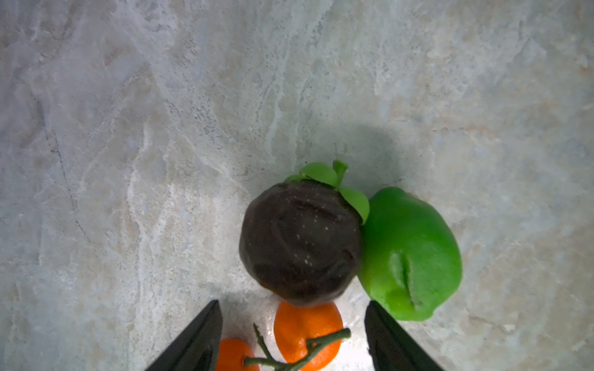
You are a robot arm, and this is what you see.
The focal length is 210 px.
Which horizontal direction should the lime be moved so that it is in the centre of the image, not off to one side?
left
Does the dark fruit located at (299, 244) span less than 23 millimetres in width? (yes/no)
no
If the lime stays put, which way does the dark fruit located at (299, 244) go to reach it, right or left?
right
